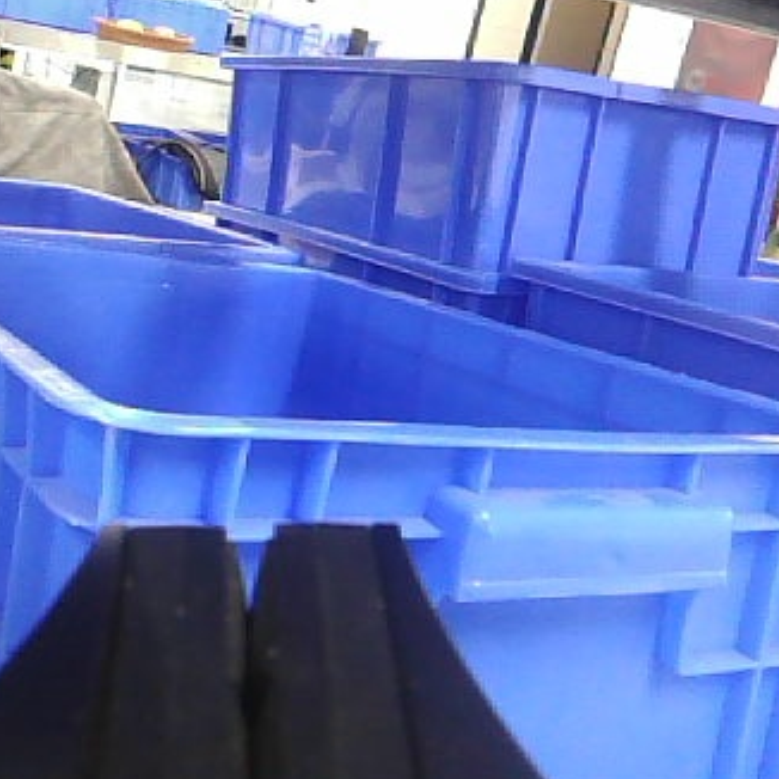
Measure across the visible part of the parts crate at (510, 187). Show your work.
Physical size ≈ 15.7 cm
Endpoints: (508, 279), (515, 66)
Size in the image = √((515 − 508)² + (279 − 66)²) = 213 px
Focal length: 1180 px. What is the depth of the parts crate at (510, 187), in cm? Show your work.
Distance from the camera = focal length × physical size ÷ size in the image = 1180 × 15.7 ÷ 213 = 87.0 cm
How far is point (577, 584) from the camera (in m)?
0.341
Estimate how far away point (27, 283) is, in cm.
66.6
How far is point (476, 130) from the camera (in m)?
0.871
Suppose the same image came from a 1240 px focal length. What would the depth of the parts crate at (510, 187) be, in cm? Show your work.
Distance from the camera = focal length × physical size ÷ size in the image = 1240 × 15.7 ÷ 213 = 91.4 cm
